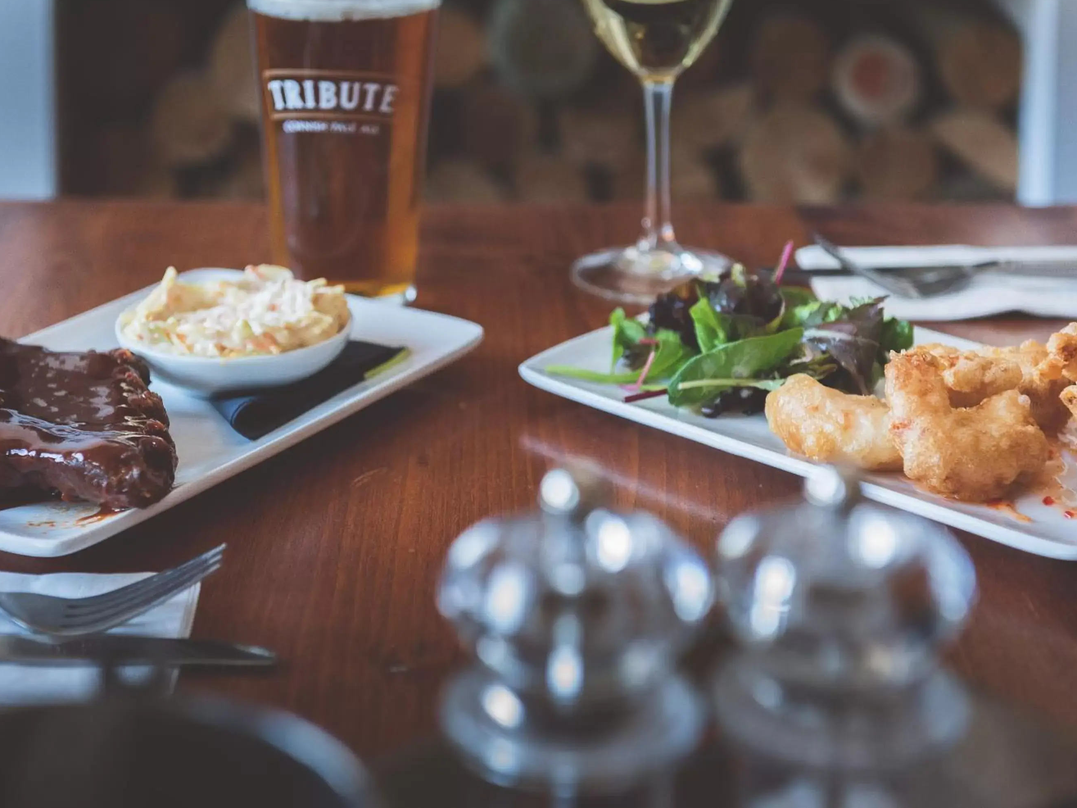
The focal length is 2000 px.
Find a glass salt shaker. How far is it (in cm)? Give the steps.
Location: (573, 645)
Edges: (566, 800), (575, 468)
Apparent span = sqrt((575 - 566)^2 + (800 - 468)^2) = 332 px
Real span: about 8.9 cm
Depth = focal length * real span / apparent span = 2000 * 8.9 / 332 = 53.6 cm
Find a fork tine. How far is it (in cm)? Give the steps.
Location: (142, 592)
Edges: (64, 619), (219, 565)
Apparent span = sqrt((219 - 64)^2 + (619 - 565)^2) = 164 px
Real span: about 5.2 cm
Depth = focal length * real span / apparent span = 2000 * 5.2 / 164 = 63.4 cm
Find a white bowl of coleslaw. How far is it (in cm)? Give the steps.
Location: (238, 328)
Edges: (115, 331), (351, 323)
Apparent span = sqrt((351 - 115)^2 + (331 - 323)^2) = 236 px
Real span: about 9.5 cm
Depth = focal length * real span / apparent span = 2000 * 9.5 / 236 = 80.5 cm
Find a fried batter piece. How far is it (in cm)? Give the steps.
Location: (960, 433)
Edges: (886, 386), (1032, 477)
Apparent span = sqrt((1032 - 886)^2 + (477 - 386)^2) = 172 px
Real span: about 6.1 cm
Depth = focal length * real span / apparent span = 2000 * 6.1 / 172 = 70.9 cm
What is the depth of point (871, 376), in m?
0.81
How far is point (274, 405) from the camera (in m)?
0.77
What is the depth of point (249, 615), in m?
0.65
